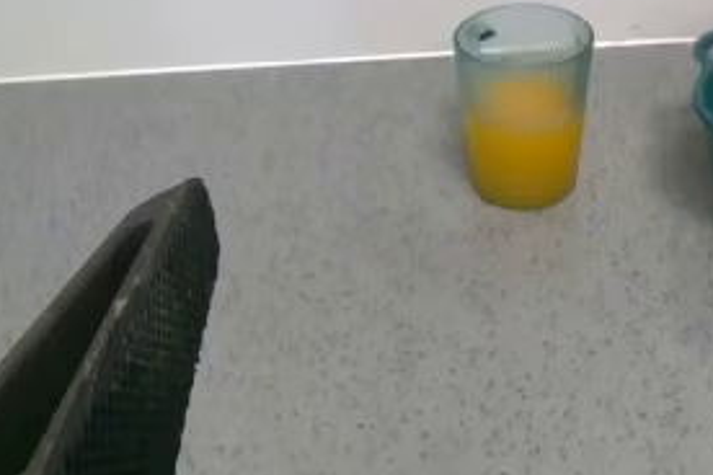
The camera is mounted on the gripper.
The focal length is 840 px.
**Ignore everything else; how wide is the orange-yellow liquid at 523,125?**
I'd say 6.9 cm.

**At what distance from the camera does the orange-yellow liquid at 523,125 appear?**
About 50.1 cm from the camera.

